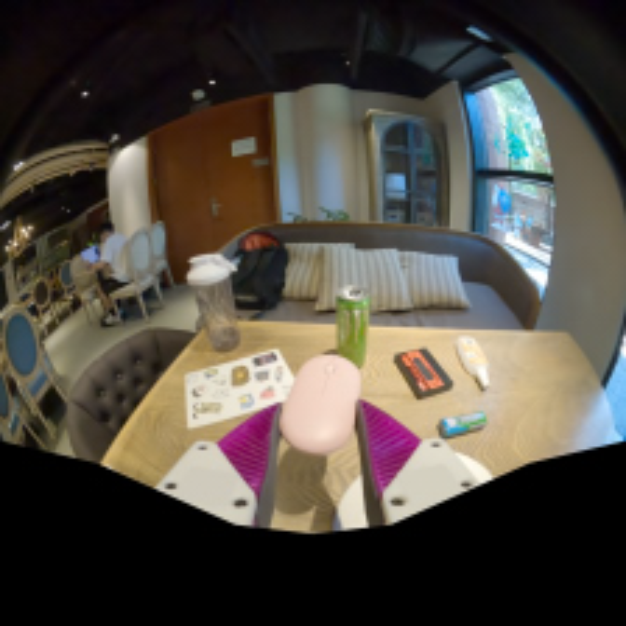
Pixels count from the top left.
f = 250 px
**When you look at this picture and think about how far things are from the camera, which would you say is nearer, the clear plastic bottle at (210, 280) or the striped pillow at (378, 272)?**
clear plastic bottle

